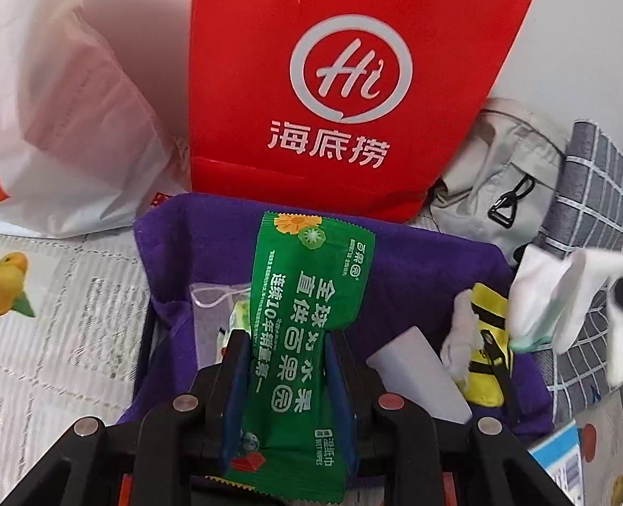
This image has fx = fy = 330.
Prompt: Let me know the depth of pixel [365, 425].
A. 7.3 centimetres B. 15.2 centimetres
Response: A

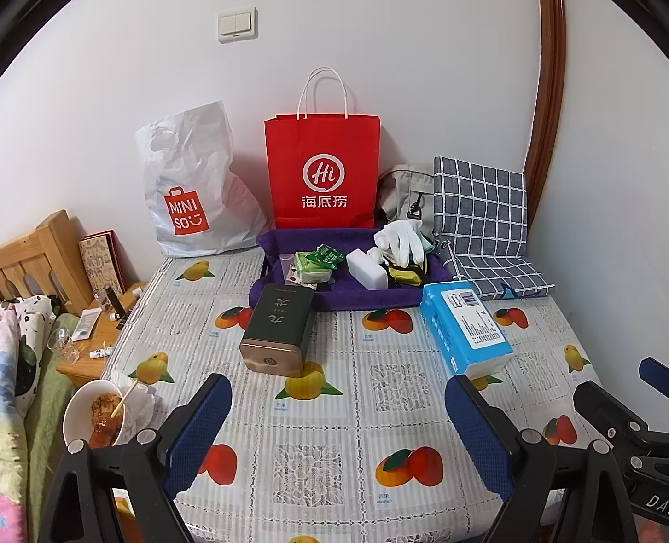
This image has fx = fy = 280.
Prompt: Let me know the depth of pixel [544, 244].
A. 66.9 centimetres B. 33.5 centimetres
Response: A

